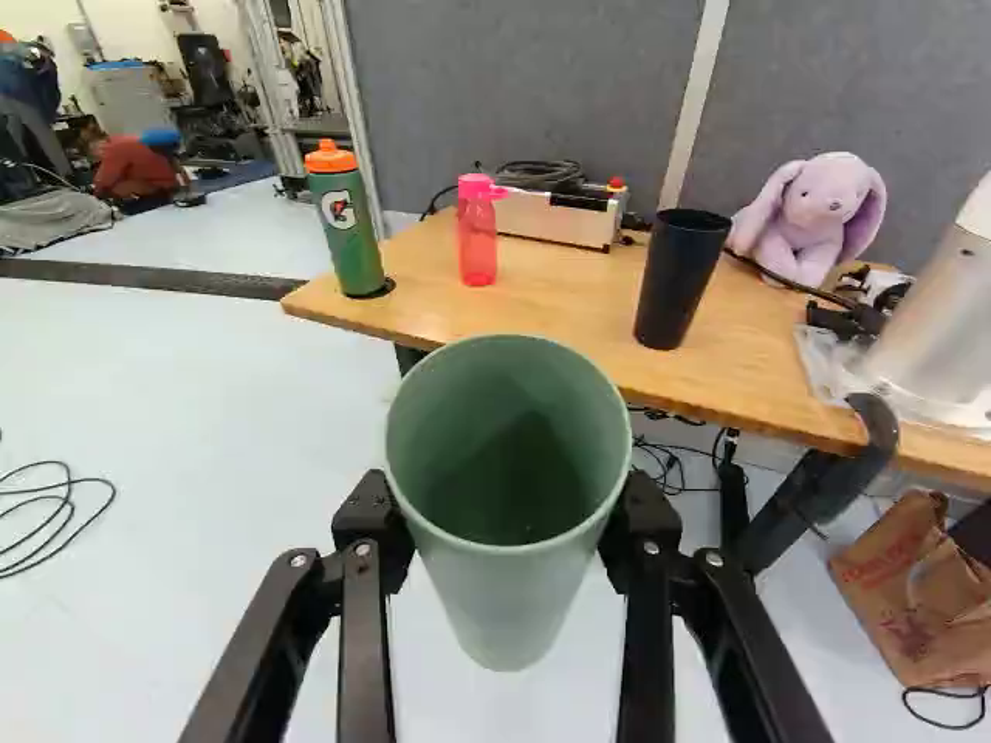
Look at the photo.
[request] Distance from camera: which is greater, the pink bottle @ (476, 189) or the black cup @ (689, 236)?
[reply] The pink bottle is deeper.
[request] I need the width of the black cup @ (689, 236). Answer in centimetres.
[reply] Around 7.1 centimetres, I'd say.
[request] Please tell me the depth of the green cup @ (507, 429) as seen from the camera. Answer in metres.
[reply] Roughly 0.171 metres.
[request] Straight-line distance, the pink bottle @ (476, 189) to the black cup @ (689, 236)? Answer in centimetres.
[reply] Approximately 30.9 centimetres.
